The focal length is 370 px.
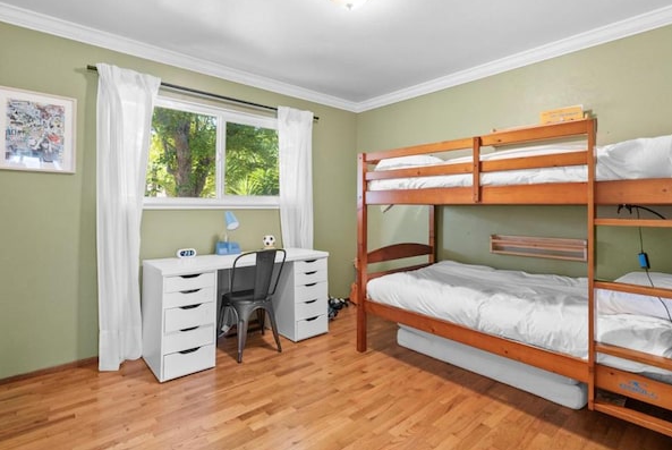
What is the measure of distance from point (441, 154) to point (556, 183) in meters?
1.73

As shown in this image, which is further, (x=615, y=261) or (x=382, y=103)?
(x=382, y=103)

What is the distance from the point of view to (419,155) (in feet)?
9.32

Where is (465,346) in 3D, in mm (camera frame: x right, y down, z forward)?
(914, 856, 2612)

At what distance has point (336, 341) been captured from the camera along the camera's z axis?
10.5 ft

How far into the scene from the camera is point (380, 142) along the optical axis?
13.9ft

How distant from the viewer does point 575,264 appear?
276cm

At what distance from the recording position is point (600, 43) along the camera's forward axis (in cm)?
262

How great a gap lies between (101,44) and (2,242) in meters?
1.52

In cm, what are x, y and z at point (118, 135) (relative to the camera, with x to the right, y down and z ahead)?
(-158, -65, 272)

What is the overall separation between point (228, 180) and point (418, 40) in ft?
6.71

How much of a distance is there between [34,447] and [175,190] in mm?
1912

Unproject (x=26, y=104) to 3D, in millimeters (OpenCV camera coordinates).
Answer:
(-2041, -794, 2481)

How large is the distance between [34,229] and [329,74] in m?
2.64

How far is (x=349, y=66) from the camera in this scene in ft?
10.9

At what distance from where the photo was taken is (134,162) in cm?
280

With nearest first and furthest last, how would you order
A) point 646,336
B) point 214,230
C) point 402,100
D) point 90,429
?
1. point 646,336
2. point 90,429
3. point 214,230
4. point 402,100

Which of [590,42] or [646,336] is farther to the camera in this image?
[590,42]

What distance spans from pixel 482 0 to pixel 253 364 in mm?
2903

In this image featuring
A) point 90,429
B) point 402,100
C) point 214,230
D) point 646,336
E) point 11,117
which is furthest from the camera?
point 402,100

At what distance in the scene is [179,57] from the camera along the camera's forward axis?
308 centimetres

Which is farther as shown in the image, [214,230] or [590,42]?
[214,230]

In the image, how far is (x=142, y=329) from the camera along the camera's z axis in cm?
286
